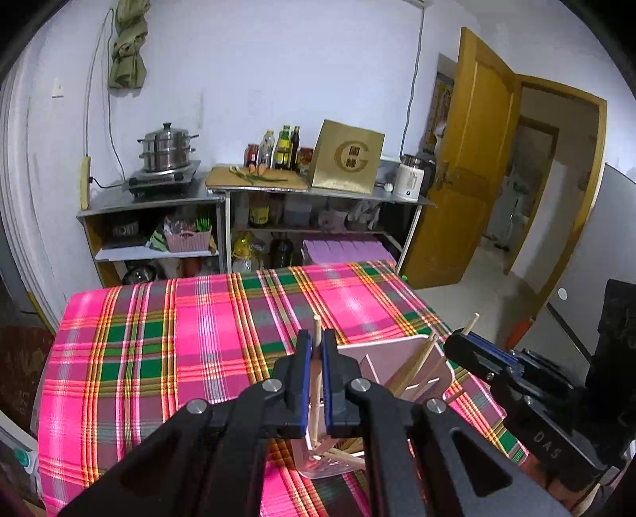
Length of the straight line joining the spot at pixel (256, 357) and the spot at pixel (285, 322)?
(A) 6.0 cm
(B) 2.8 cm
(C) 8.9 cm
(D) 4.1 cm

(C)

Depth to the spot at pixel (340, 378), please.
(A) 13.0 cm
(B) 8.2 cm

(B)

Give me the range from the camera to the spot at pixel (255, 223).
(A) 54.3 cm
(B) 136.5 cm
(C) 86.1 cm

(B)

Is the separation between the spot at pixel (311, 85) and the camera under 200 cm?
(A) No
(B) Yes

(B)

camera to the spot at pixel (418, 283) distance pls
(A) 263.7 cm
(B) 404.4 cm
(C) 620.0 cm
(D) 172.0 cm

(D)

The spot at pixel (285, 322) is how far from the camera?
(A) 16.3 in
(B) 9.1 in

(A)

